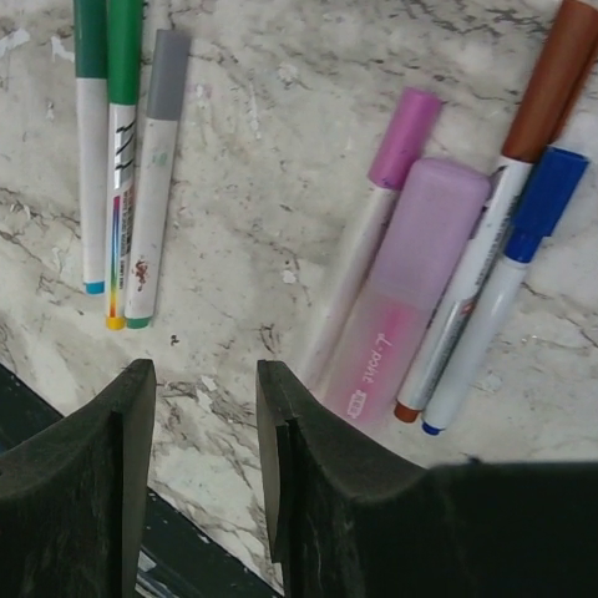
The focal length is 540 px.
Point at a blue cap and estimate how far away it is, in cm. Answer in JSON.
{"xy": [560, 168], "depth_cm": 15.0}
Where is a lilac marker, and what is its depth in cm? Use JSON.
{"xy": [416, 112], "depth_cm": 16.3}
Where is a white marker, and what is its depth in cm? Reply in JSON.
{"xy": [171, 40], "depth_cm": 19.5}
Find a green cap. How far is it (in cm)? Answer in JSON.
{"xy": [127, 36], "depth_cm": 19.6}
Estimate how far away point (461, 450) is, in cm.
20.6
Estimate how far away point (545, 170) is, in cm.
15.2
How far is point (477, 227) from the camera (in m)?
0.166
